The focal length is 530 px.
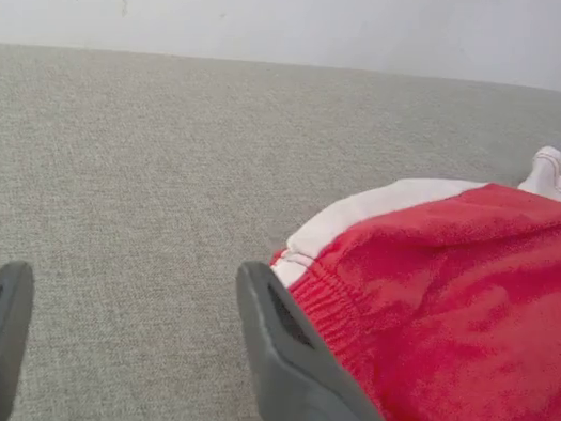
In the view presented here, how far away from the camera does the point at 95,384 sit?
154 millimetres

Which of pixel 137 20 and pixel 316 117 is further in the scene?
pixel 137 20

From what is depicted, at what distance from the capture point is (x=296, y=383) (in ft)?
0.26

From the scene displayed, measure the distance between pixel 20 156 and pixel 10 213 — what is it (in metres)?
0.04

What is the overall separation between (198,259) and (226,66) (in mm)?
205

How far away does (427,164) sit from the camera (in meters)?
0.32

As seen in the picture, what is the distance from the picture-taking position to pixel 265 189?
0.26 meters

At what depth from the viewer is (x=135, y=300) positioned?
0.18m

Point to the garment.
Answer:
[541, 346]

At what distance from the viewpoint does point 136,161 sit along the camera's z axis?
0.25m

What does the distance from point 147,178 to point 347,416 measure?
7.26 inches

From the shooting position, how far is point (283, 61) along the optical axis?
62.5 centimetres

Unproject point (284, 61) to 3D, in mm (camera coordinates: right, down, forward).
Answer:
(3, -172, 625)

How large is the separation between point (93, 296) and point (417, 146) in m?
0.22

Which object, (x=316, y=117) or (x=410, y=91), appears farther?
(x=410, y=91)

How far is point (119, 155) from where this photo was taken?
24.6cm

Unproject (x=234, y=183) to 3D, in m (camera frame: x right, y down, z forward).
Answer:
(-0.022, -0.013, 0.255)

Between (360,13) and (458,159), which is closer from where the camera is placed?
(458,159)
